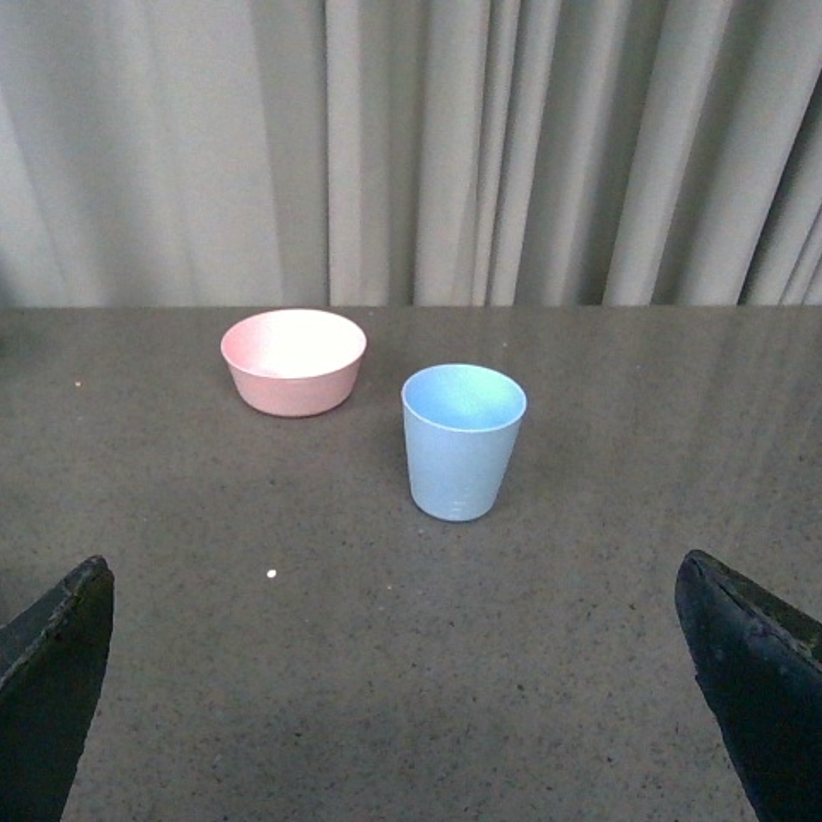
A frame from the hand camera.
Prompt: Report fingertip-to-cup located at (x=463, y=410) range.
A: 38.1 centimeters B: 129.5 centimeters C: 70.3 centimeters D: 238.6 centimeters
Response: A

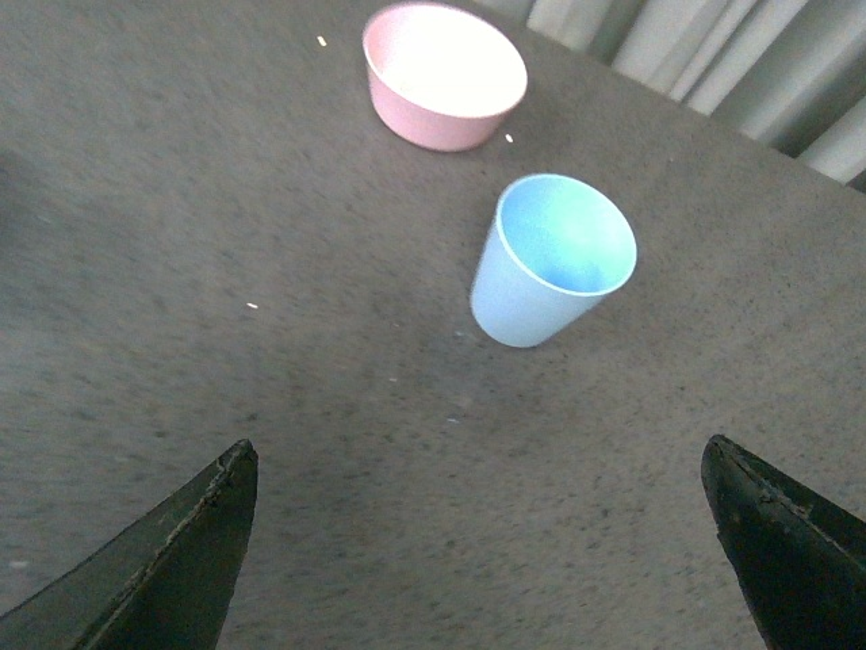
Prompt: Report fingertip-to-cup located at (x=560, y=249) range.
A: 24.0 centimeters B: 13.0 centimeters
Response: A

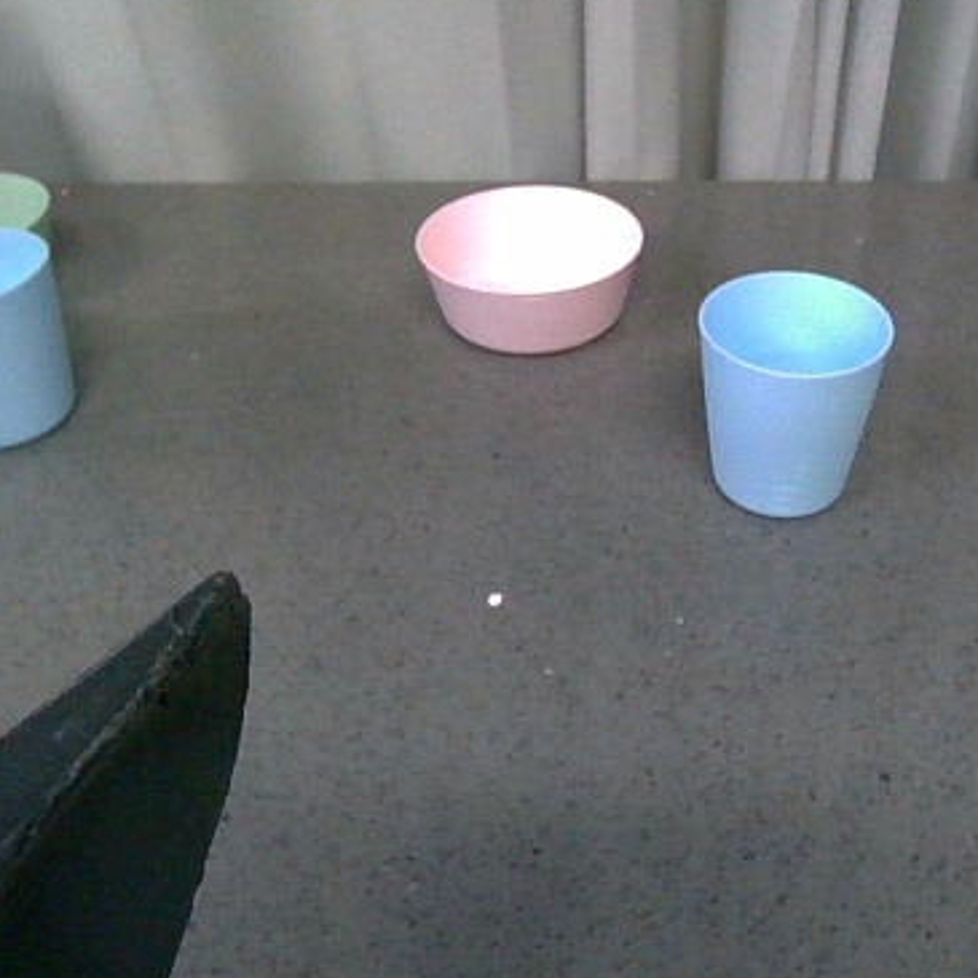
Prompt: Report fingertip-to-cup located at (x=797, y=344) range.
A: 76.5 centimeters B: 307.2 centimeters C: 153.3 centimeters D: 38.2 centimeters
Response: D

